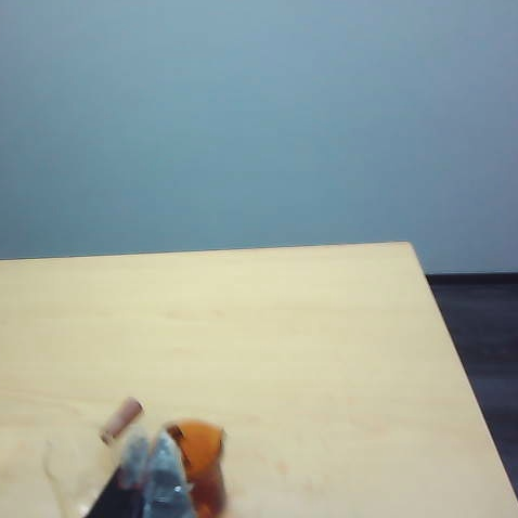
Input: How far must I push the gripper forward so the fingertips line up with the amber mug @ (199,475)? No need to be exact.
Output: around 7 in
